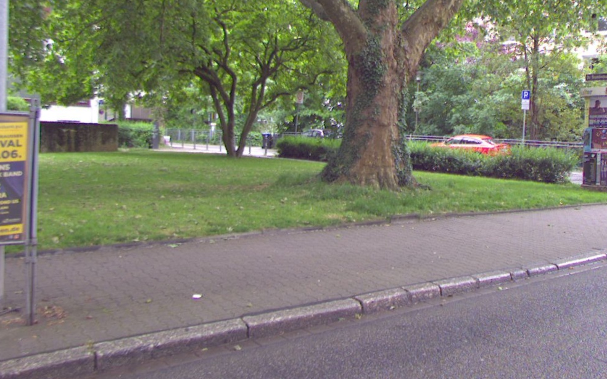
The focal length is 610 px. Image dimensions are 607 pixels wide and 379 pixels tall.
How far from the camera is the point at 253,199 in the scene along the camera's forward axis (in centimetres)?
1064

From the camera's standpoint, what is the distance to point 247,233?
27.6 ft

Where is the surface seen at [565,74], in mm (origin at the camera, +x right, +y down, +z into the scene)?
(16499, -6942, 36872)

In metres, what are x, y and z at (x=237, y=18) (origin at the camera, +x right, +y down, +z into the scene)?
(-2.81, -7.01, 26.06)

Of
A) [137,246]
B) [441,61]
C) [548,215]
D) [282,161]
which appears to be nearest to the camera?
[137,246]

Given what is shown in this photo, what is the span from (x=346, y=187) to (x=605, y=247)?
4.65 metres

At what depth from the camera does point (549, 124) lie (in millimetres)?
35169

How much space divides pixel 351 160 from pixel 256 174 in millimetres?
4381

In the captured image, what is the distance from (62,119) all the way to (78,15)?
15.2 m

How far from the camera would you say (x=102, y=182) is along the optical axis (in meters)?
13.6

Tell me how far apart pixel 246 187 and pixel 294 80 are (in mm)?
19223

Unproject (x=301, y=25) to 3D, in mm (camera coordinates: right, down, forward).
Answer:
(-45, -6679, 25647)

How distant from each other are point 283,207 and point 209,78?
16.7 meters

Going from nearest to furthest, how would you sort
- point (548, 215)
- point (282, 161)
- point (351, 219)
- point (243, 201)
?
point (351, 219), point (243, 201), point (548, 215), point (282, 161)

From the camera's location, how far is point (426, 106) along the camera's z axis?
113 ft

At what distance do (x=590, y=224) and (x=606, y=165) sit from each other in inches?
238

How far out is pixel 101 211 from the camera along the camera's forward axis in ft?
29.8

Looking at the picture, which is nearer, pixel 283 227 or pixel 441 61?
pixel 283 227

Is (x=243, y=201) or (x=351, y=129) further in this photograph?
(x=351, y=129)

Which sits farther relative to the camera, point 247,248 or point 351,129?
point 351,129

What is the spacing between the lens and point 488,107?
29981 millimetres

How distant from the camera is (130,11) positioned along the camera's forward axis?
654 inches

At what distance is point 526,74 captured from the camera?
112 feet
